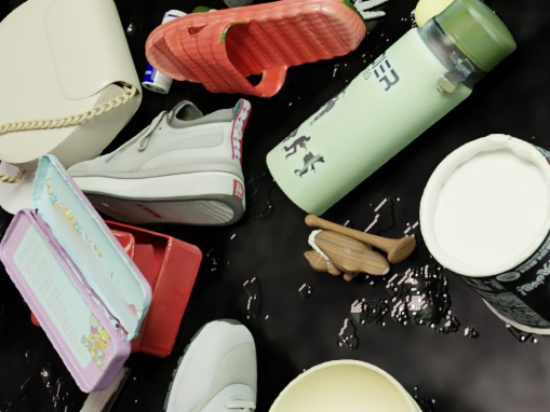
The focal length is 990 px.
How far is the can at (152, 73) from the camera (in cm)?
115.5
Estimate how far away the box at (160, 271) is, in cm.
104.9
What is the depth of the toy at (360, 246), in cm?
86.6
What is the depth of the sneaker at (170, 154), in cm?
107.0
